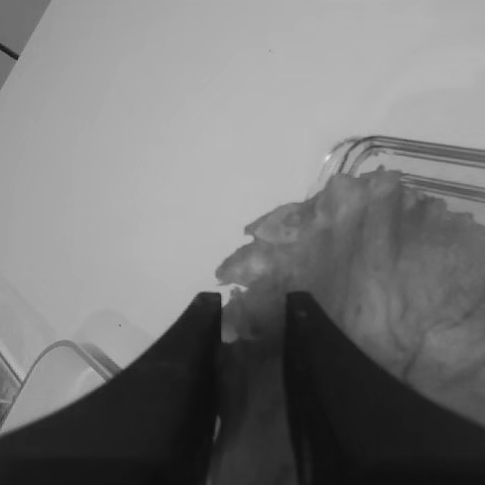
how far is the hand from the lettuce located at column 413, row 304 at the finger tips 55 millimeters.
